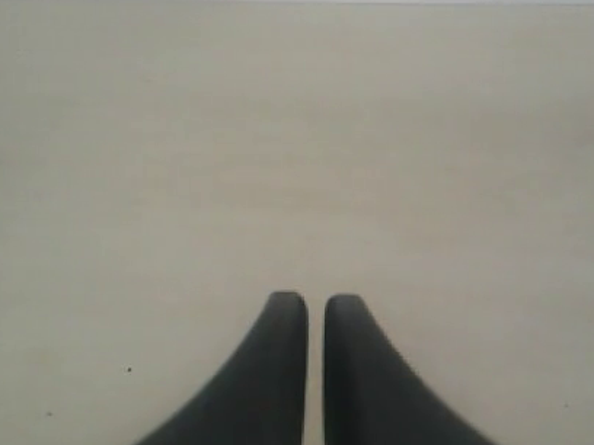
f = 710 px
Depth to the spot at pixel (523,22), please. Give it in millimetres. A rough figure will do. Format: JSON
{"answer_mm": 536}
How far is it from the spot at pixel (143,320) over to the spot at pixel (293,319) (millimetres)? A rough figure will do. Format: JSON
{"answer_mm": 246}
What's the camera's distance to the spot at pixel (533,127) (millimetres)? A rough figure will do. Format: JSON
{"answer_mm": 429}
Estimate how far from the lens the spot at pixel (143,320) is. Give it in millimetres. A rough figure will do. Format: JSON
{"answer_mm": 342}
